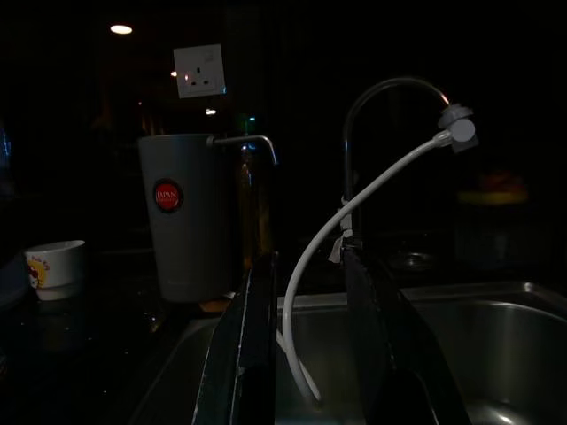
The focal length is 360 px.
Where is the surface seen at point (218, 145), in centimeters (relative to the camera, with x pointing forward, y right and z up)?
(50.5, -9.5, 8.5)

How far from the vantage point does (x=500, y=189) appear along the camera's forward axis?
0.556 meters

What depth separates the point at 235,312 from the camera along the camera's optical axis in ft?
0.253

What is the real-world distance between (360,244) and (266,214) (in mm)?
156

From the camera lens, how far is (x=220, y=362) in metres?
0.067

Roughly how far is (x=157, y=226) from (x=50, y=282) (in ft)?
0.676

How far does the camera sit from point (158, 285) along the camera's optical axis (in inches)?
24.05

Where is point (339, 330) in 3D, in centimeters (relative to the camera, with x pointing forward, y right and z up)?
(53.6, 8.1, -18.8)

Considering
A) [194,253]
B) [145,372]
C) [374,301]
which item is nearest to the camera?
[374,301]

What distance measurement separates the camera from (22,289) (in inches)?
21.95

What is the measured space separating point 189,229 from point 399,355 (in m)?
0.470

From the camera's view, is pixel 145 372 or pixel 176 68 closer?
pixel 145 372

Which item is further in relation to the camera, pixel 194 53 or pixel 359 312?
pixel 194 53

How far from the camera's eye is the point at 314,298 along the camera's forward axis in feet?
1.819

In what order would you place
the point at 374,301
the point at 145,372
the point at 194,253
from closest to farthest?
1. the point at 374,301
2. the point at 145,372
3. the point at 194,253

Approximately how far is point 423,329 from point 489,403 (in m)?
0.579

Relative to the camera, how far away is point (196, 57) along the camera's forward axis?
615mm

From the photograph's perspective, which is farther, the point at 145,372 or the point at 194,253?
the point at 194,253

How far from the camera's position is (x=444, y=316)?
20.49 inches

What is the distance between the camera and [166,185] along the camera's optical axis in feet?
1.629

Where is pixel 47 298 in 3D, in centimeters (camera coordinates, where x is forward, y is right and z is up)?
(55.7, -37.7, -14.7)

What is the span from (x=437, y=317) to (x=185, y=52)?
1.936ft

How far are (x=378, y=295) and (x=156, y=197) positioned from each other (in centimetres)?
47.0
